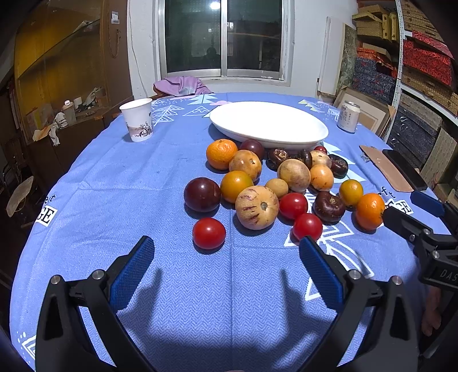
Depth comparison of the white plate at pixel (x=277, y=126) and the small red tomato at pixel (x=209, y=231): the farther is the white plate.
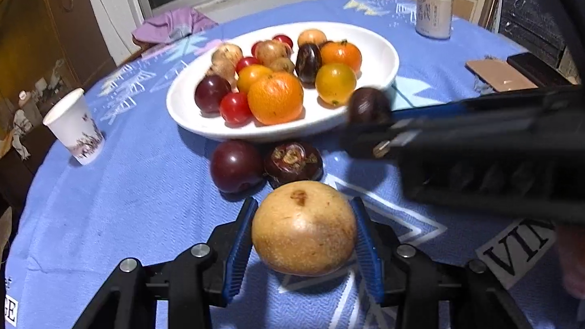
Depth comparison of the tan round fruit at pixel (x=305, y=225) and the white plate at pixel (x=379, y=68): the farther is the white plate.
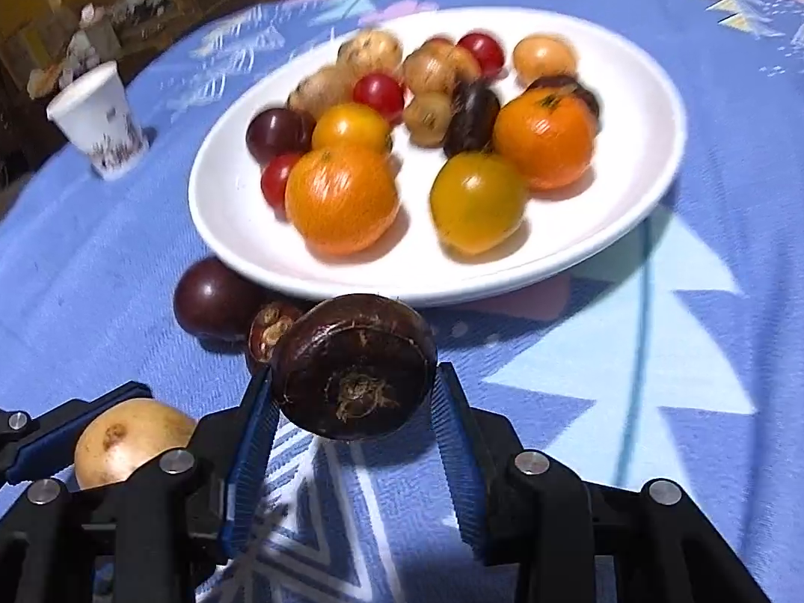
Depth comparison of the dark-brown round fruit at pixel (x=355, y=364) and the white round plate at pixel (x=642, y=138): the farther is the white round plate.
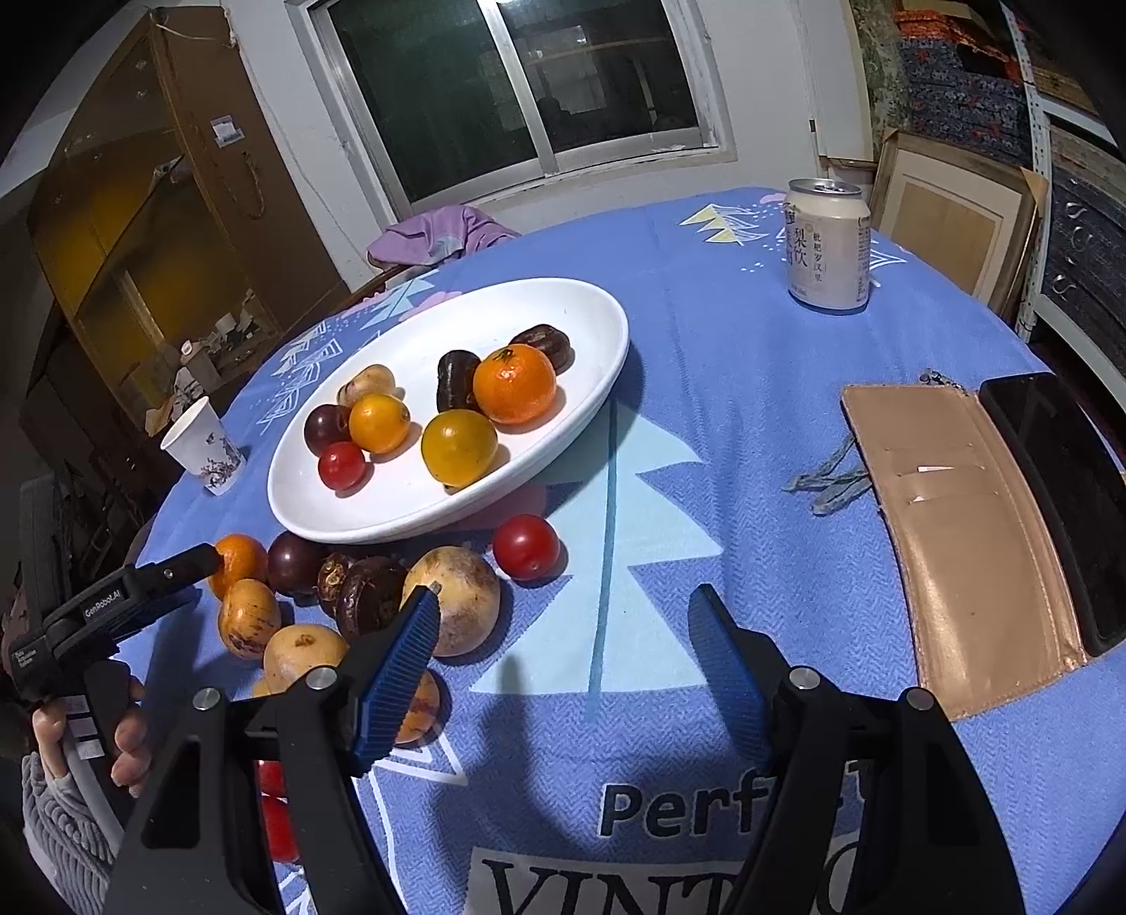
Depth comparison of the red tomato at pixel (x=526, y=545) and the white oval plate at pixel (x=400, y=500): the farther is the white oval plate.
